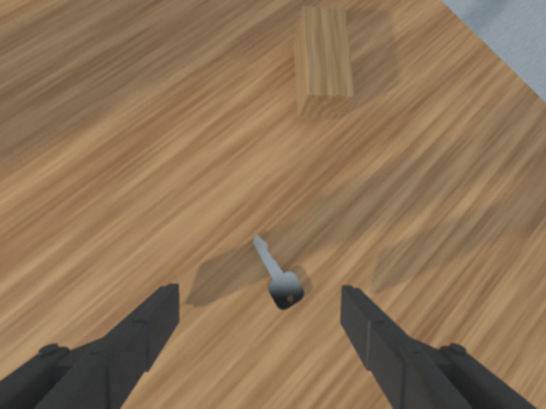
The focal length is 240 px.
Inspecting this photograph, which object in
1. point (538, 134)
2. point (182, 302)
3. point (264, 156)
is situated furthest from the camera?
point (538, 134)

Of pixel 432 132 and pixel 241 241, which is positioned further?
pixel 432 132

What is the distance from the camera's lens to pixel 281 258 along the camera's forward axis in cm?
15.0

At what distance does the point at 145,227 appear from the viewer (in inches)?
5.67

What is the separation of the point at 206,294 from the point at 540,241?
0.235 meters

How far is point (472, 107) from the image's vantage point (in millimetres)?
186

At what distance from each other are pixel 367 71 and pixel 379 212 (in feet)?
0.351

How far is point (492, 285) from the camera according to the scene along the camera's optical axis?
0.537 ft

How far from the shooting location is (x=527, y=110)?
19.2 cm

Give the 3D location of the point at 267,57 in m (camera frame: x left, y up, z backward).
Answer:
(0.004, 0.105, -0.173)

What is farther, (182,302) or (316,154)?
(316,154)

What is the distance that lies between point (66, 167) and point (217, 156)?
89mm

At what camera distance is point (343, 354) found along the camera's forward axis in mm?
145

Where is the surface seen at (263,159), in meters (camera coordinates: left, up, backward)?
(0.006, 0.030, -0.160)

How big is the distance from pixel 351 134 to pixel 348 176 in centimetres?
3.1

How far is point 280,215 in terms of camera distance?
0.155 metres

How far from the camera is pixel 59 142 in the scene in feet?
0.481
